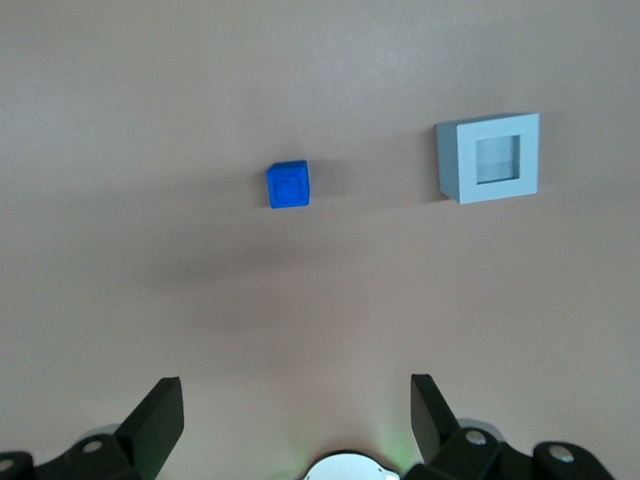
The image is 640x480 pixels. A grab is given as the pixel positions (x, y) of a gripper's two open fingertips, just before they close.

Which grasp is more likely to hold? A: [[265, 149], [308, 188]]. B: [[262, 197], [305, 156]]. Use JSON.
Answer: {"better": "B", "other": "finger_hits_object"}

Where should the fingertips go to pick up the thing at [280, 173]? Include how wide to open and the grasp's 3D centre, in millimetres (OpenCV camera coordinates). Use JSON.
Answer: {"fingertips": [[262, 187], [316, 182]], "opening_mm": 67, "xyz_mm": [-43, -68, 471]}

